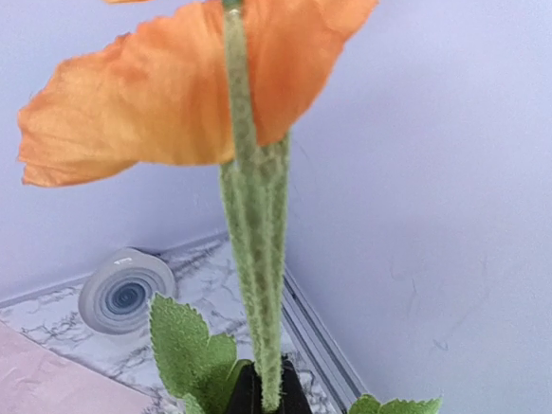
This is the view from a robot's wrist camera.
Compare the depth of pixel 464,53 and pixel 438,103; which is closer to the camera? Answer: Pixel 464,53.
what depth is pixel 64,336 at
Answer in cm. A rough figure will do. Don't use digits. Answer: Forty-five centimetres.
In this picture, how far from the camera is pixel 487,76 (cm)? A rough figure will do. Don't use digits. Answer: Sixteen centimetres.
